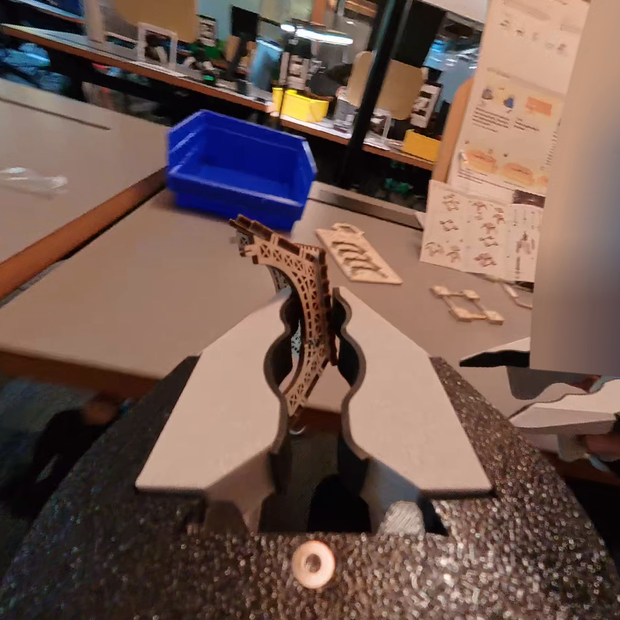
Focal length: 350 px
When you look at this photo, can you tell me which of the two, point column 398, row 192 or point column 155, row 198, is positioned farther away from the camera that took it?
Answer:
point column 398, row 192
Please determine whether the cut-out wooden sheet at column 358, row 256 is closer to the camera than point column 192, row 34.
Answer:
yes
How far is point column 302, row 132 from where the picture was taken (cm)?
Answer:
187.7
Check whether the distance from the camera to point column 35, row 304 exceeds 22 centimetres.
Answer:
yes
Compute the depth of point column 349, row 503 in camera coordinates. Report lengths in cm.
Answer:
28.2
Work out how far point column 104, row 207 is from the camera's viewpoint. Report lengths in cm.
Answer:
44.5
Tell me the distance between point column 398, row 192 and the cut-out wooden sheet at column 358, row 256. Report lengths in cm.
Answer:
269.8
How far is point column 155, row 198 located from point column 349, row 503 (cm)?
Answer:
50.9
